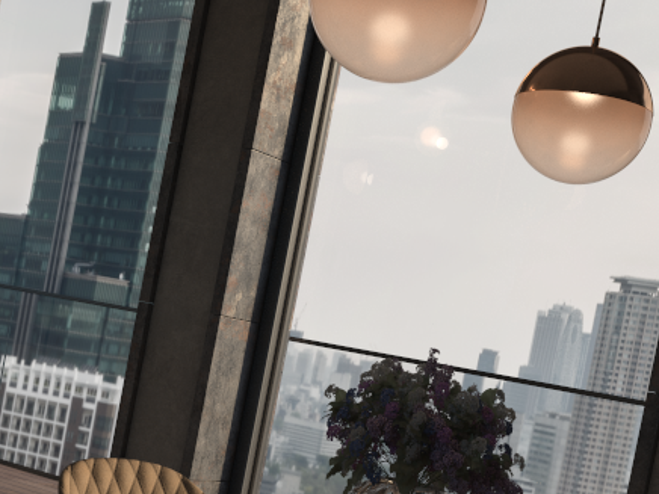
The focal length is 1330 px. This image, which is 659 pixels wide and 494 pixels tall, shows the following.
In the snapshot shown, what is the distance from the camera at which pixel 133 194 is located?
5.43 metres

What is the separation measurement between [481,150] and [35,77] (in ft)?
7.07

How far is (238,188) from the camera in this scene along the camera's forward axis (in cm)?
480

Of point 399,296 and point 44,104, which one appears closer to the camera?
point 399,296

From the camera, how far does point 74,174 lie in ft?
18.4

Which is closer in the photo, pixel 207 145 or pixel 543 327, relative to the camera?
pixel 543 327

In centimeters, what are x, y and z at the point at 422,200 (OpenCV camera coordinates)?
(32, -16, 476)

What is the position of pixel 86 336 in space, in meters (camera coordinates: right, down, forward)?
(-1.00, 0.36, 5.44)

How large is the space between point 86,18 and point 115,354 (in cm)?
145

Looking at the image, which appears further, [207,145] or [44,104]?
[44,104]

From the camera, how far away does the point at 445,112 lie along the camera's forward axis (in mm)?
4774

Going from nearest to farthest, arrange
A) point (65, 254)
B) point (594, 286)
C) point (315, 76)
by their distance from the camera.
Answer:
point (594, 286) < point (315, 76) < point (65, 254)

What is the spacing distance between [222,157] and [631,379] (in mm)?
1633

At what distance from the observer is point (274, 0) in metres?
4.85

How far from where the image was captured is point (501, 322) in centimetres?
454

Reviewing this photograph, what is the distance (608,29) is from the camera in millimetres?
4531

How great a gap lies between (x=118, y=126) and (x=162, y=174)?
63 centimetres

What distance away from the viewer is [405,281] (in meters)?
4.74

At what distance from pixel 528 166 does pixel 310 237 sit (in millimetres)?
848

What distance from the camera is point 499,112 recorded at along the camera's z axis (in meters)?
4.67

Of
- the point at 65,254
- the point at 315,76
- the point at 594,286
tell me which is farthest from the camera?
the point at 65,254

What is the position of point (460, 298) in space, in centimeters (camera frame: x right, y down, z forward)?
(44, 18, 463)

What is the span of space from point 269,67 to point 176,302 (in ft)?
2.98
